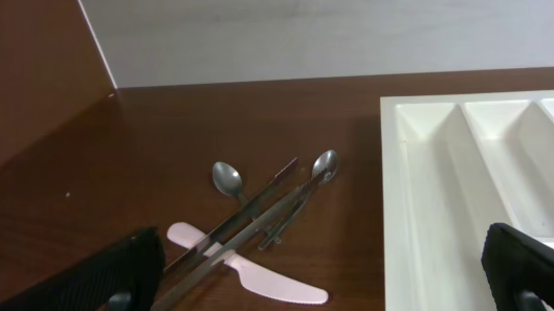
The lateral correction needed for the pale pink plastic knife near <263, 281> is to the left.
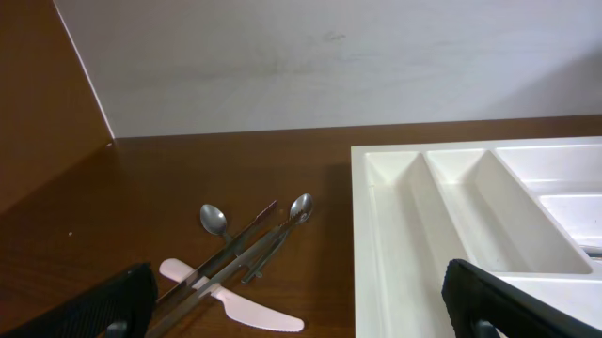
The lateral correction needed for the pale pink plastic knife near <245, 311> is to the left.
